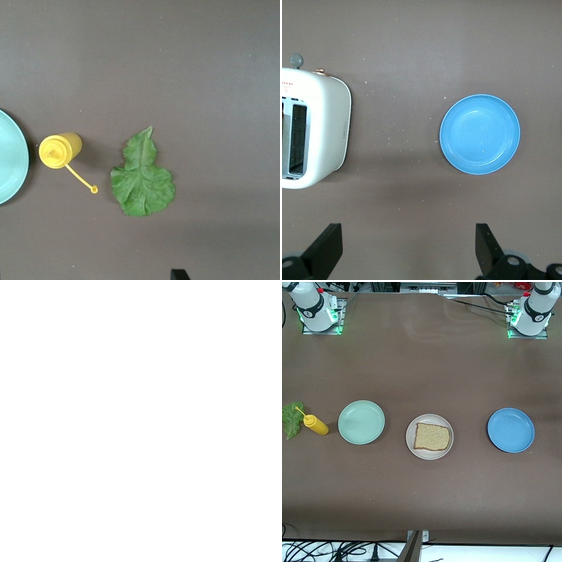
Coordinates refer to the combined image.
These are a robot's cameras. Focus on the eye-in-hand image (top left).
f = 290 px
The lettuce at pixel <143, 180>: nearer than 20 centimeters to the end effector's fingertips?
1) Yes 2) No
2)
